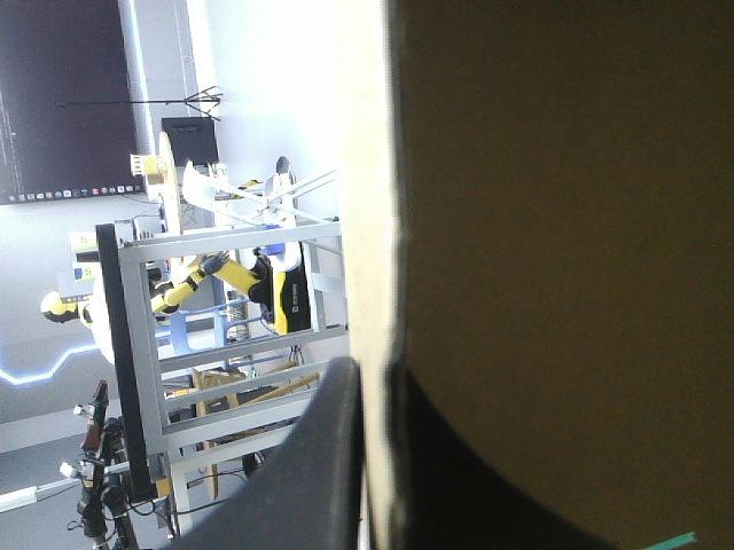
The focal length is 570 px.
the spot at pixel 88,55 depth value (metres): 4.0
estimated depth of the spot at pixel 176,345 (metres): 3.9
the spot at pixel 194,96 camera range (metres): 4.3
